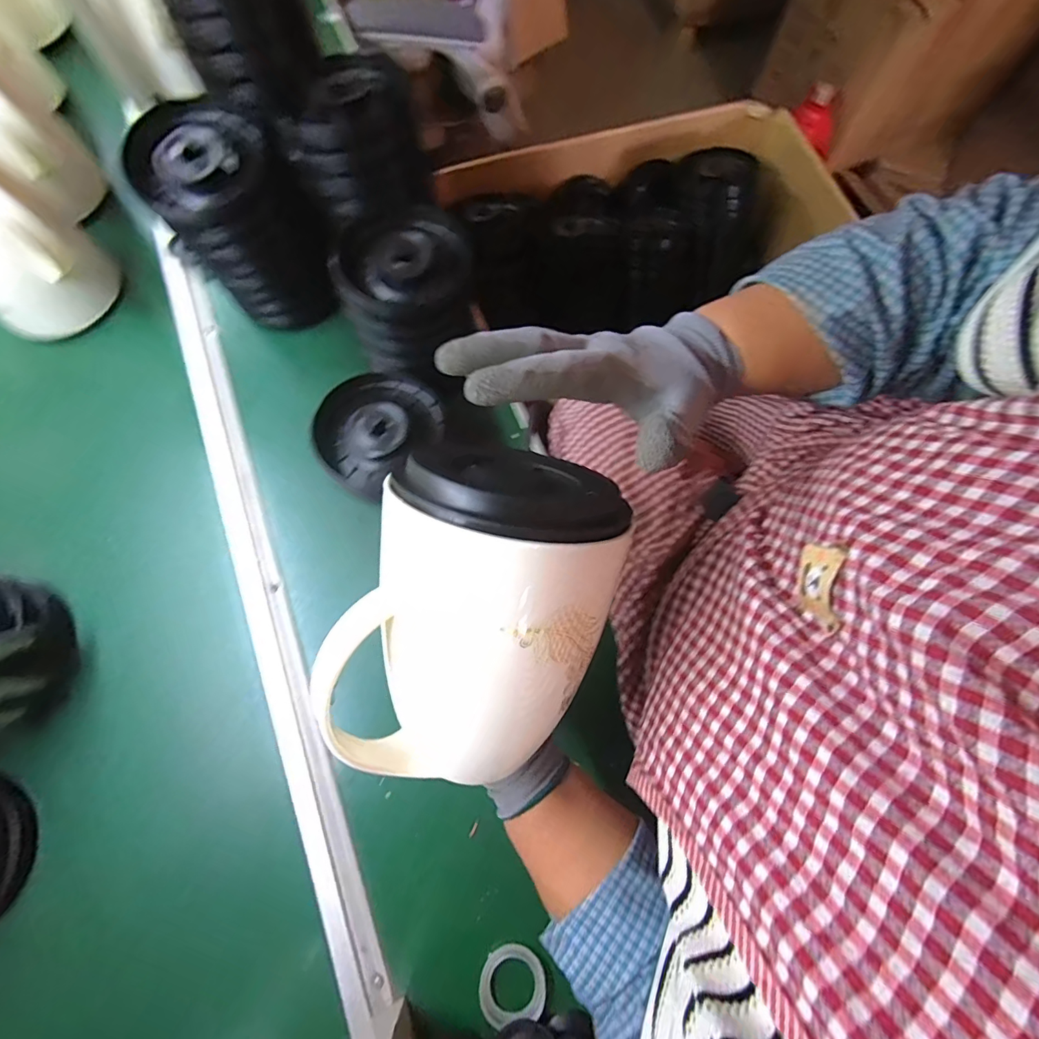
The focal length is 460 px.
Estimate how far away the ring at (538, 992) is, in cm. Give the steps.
Opposite edges: (503, 944), (503, 1029)
Real size ~ 7.3 cm
Size in pixels = 1029 - 944 = 85 px
Depth = focal length * real size / size in pixels = 460 * 7.3 / 85 = 39.5 cm
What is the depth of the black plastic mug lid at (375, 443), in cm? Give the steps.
Opposite edges: (429, 387), (338, 482)
Real size ~ 14.2 cm
Size in pixels = sqrt((429 - 338)**2 + (482 - 387)**2) = 132 px
Depth = focal length * real size / size in pixels = 460 * 14.2 / 132 = 49.5 cm
